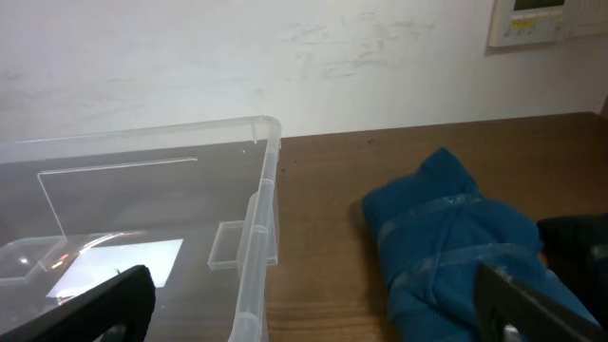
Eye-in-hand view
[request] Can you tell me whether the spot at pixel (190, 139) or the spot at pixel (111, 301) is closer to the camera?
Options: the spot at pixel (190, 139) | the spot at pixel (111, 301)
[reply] the spot at pixel (111, 301)
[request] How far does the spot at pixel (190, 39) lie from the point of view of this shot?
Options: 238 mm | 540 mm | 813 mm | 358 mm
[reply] 540 mm
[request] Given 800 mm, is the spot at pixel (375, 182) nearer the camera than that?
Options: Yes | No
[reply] Yes
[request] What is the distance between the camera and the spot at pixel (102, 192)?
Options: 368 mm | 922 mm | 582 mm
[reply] 368 mm
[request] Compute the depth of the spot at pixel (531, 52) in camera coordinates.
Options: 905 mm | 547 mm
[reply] 547 mm
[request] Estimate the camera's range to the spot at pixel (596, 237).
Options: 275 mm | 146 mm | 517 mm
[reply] 275 mm
